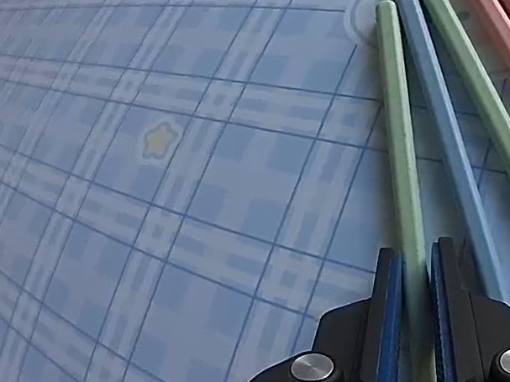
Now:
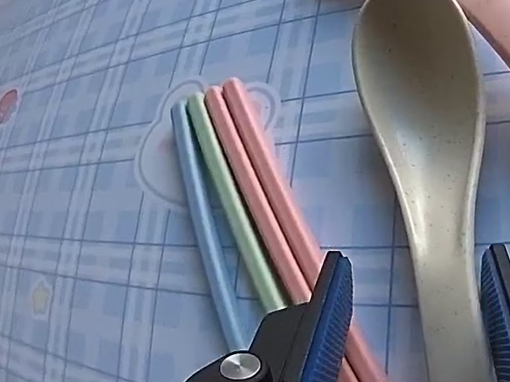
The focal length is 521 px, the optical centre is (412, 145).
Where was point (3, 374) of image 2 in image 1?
[66, 225]
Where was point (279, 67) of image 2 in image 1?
out of view
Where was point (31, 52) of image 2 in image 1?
out of view
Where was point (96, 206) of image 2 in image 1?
[276, 50]
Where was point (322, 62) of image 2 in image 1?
out of view
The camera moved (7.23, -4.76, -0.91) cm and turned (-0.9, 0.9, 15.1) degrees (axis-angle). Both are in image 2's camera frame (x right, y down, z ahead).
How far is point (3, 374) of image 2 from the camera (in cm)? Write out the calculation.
Match in image 1: (66, 225)
Lens distortion: too large to triangulate
Depth by eye ~ 16.9 cm
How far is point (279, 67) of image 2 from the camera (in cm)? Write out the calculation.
Match in image 1: out of view, so can't triangulate
Depth by eye ~ 17.9 cm
